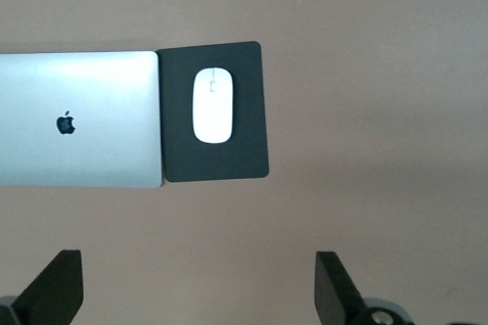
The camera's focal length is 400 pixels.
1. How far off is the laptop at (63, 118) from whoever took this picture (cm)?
61.7 cm.
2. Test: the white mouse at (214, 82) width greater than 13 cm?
No.
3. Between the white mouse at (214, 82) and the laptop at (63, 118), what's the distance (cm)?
24.2 cm.
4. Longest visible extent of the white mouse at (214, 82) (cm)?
11.4 cm.
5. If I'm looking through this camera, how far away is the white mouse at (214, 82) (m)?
0.592 m.
